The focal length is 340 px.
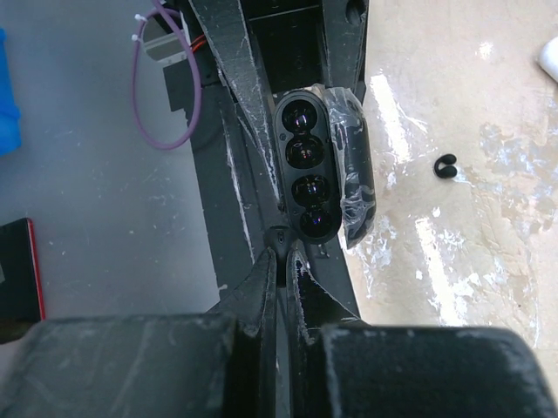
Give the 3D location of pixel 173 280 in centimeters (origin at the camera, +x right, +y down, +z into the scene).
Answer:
(-13.6, 8.1, 41.5)

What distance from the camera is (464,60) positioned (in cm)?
38.1

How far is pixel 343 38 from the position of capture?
136 mm

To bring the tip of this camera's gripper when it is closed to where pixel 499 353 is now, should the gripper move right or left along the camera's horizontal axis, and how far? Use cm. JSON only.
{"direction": "right", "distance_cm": 2.1}

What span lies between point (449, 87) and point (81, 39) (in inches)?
20.01

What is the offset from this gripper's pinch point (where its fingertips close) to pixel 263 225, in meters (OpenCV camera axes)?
(-0.024, -0.004, 0.250)

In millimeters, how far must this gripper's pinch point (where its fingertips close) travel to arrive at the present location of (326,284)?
246

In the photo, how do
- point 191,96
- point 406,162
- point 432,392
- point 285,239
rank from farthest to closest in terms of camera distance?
point 191,96, point 406,162, point 285,239, point 432,392

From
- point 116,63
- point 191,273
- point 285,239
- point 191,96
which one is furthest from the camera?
point 116,63

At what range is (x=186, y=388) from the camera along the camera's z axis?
0.030 meters

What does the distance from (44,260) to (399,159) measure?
1.569 feet

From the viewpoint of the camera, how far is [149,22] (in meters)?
0.470

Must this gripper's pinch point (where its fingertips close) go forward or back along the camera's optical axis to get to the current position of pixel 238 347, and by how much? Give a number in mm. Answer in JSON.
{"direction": "back", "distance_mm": 106}

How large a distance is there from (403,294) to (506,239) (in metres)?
0.119

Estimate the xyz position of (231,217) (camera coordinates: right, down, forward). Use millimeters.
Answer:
(-65, 3, 409)

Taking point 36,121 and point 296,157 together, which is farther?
point 36,121

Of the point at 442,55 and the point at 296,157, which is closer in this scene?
the point at 296,157

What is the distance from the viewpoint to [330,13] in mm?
133

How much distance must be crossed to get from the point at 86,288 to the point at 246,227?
0.229 metres

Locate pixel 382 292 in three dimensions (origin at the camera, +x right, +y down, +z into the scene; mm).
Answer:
(104, 84, 368)

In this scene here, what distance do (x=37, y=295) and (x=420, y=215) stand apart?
49.5 centimetres

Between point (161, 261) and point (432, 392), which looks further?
point (161, 261)

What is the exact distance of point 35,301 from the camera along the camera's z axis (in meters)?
0.449

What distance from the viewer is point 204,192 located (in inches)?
16.56

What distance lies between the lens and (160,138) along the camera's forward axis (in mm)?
445

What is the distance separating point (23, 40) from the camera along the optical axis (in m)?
0.519

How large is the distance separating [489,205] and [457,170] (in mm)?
50
